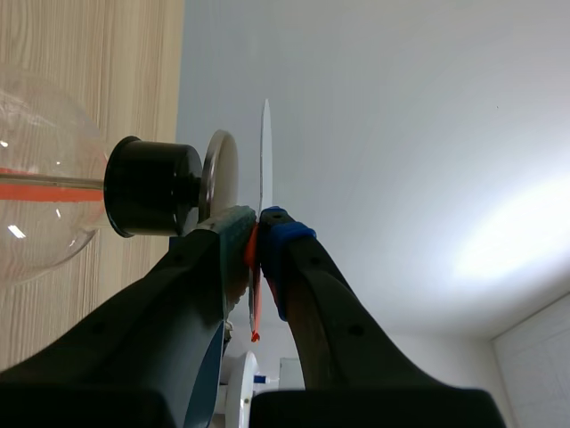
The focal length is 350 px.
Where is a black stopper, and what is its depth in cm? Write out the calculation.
Pixel: (151, 192)
Endpoints: (147, 235), (156, 142)
Apparent size = √((156 − 147)² + (235 − 142)²) = 93 px
Actual size ≈ 3.5 cm
Distance from the camera = focal length × actual size ÷ apparent size = 350 × 3.5 ÷ 93 = 13.2 cm
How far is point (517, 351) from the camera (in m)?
2.229
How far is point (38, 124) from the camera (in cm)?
12.1
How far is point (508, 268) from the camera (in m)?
1.732
